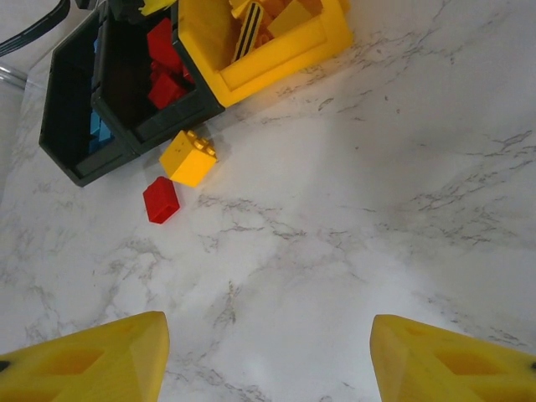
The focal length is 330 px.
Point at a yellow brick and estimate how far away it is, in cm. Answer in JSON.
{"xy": [188, 157], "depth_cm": 30.0}
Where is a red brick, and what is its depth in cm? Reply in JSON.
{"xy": [160, 200], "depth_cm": 33.2}
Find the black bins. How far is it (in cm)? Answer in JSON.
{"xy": [63, 126], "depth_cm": 40.6}
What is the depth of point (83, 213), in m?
0.448
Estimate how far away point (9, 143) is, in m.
0.739
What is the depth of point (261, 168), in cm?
28.7
